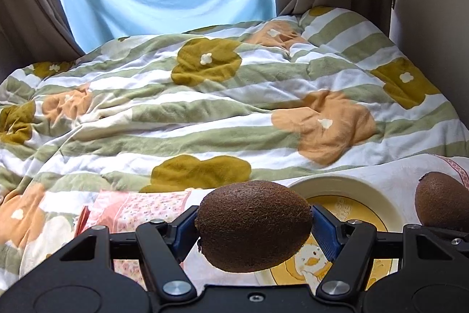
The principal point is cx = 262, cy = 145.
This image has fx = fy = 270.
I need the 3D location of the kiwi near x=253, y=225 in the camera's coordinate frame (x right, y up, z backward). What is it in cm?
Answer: (-0.1, -3.4, -12.0)
